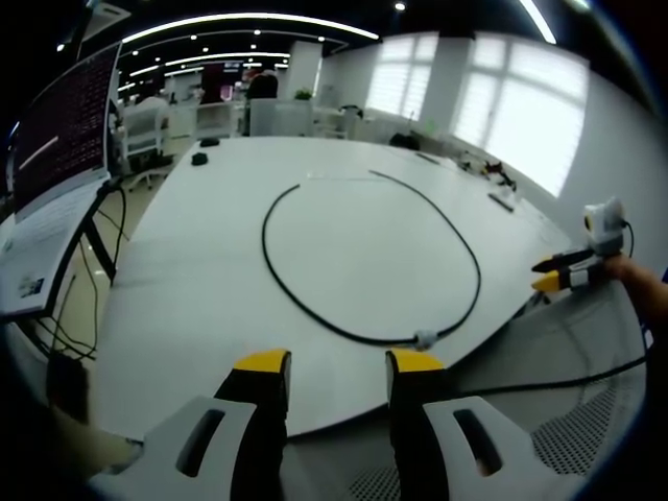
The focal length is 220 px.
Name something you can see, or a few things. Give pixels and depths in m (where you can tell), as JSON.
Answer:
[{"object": "worktop", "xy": [210, 303], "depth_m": 0.255}, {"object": "cable gland", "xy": [425, 338]}]

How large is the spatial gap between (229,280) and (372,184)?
525 mm

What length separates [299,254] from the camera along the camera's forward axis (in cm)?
36.2

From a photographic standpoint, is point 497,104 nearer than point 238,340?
No

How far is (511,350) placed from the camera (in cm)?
26.4

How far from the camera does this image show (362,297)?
1.029ft

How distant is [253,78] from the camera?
1850 millimetres

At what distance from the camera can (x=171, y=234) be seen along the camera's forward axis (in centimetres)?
33.6

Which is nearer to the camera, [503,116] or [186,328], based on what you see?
[186,328]

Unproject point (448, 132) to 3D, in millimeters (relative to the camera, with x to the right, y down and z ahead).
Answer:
(1405, -1532, 2256)

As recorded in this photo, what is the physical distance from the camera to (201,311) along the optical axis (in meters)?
0.242

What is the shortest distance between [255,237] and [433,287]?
12.82 inches

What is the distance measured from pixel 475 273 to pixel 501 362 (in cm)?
21.1

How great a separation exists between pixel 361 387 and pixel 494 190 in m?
1.450

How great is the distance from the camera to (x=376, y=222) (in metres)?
0.483

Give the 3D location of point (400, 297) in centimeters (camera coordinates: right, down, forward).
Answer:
(9.6, 7.0, 32.6)

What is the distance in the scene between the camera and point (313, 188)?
56.7 cm
